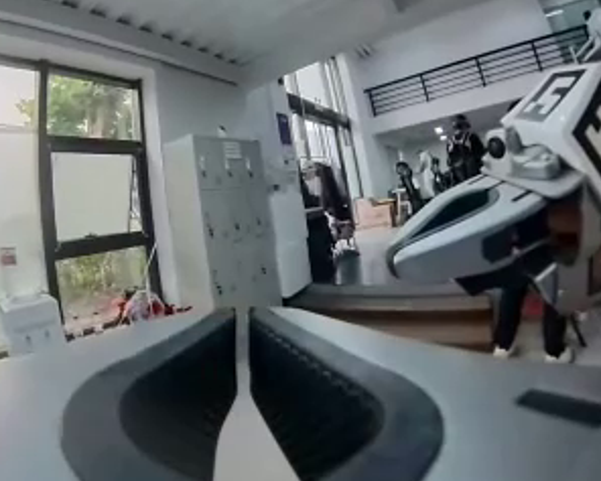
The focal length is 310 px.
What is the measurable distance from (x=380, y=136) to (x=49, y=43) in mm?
7977

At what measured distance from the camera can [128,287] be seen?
248.7 cm

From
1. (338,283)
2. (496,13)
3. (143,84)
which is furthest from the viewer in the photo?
(496,13)

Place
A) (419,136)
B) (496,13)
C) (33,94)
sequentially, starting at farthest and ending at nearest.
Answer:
(419,136) → (496,13) → (33,94)

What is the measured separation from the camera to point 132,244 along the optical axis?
249.8 centimetres

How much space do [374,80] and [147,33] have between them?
7.24 meters

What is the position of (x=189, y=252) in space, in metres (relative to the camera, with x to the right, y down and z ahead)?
(-0.881, 0.124, 2.405)

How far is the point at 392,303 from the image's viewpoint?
2.86 m

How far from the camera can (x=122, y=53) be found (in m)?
1.98

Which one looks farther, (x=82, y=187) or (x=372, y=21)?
(x=372, y=21)

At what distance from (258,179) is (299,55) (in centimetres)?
143.4

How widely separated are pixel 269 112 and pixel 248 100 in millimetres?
417

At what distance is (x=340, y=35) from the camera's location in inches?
102.42

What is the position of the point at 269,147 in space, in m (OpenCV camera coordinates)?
(-0.389, -1.198, 3.825)

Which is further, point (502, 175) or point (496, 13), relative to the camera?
point (496, 13)

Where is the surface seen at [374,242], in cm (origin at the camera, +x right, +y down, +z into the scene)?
(121.6, 5.3, 518.7)

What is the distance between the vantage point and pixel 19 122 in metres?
1.59

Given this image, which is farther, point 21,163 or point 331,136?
point 331,136

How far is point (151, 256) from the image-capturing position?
103.36 inches

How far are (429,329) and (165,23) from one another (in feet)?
11.11

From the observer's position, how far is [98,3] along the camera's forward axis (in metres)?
1.50

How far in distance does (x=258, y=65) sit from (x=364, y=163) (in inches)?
180.58

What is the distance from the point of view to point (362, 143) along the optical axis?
7096mm
